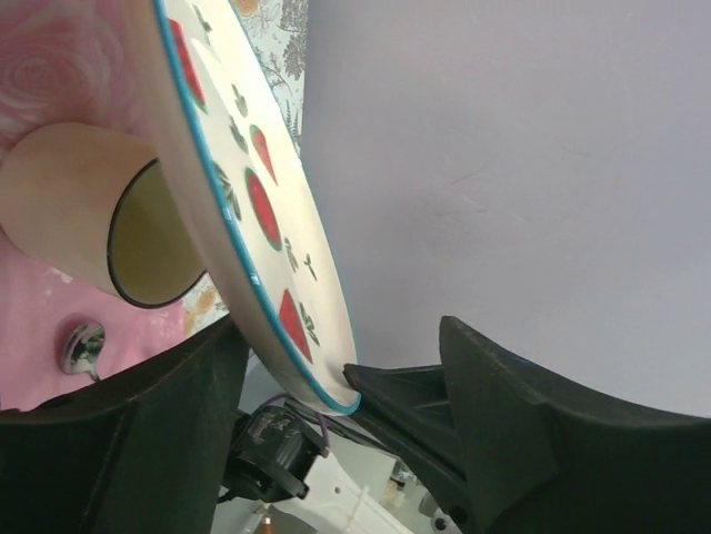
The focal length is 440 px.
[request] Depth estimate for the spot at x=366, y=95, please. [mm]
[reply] 512mm
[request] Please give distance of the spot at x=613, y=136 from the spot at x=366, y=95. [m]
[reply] 0.268m
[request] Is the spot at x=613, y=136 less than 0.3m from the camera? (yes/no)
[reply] no
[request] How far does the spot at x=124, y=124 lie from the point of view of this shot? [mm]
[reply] 270mm
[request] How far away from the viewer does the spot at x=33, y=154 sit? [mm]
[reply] 218mm
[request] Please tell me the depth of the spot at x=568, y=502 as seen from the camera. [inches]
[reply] 2.5in
